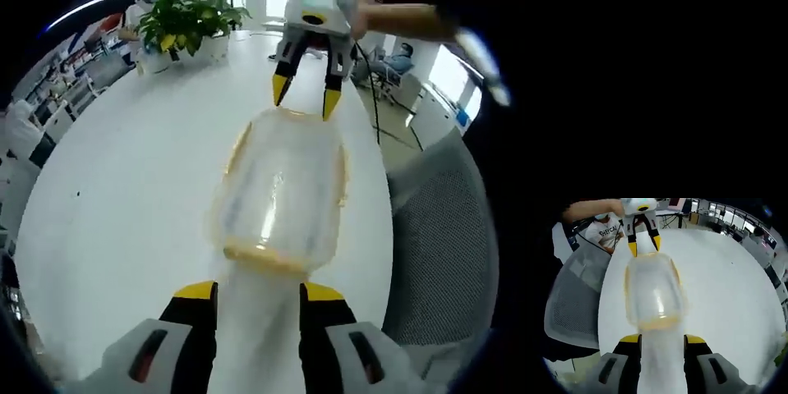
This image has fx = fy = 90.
<question>Along the viewing direction, how far away is the spot at [713, 260]? In cm, please.</question>
<answer>30.4</answer>
<question>Depth difference? the spot at [663, 234] vs. the spot at [650, 269]. In cm, please.</question>
<answer>16.5</answer>
<question>The spot at [667, 283] further away than the spot at [605, 271]? Answer yes or no.</question>
<answer>No</answer>
<question>Depth ordering question: the spot at [662, 323] in front of the spot at [699, 340] relative to the camera? Answer yes or no.</question>
<answer>No</answer>
